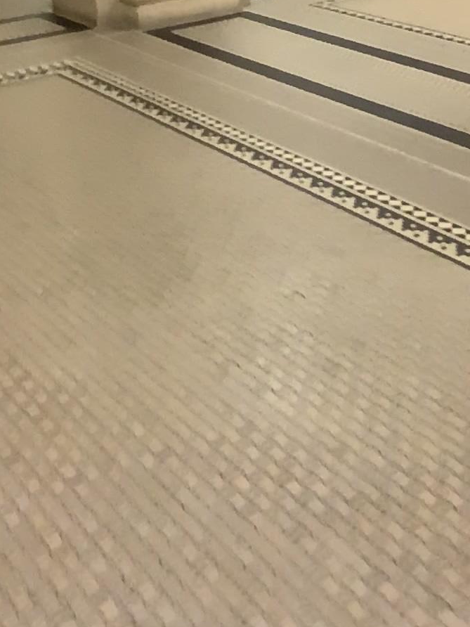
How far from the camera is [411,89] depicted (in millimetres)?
4756

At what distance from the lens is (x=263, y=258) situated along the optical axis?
342 centimetres

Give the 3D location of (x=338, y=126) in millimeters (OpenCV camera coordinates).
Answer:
(410, -743, 4417)

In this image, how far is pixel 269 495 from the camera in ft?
7.87

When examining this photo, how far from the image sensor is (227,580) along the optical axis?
2184 mm

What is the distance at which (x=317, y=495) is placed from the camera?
239cm

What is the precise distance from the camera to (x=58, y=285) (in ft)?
11.0

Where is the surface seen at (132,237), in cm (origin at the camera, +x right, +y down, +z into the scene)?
(-33, -25, 362)

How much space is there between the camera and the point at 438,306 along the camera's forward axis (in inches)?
122

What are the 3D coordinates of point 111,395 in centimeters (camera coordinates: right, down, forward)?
(-30, 20, 279)

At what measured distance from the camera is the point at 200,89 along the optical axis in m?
4.90

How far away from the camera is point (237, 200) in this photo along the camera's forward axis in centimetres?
383
